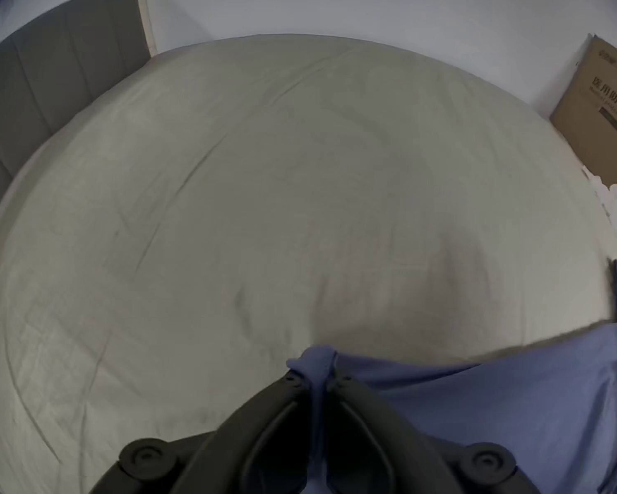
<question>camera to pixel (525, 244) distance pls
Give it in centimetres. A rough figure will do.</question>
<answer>15 centimetres.</answer>
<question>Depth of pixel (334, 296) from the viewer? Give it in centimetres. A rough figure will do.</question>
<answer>13 centimetres.</answer>
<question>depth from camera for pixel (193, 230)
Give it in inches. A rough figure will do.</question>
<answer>6 inches.</answer>
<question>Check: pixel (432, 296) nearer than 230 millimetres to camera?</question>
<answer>Yes.</answer>
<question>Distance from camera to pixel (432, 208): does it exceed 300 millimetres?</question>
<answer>No.</answer>
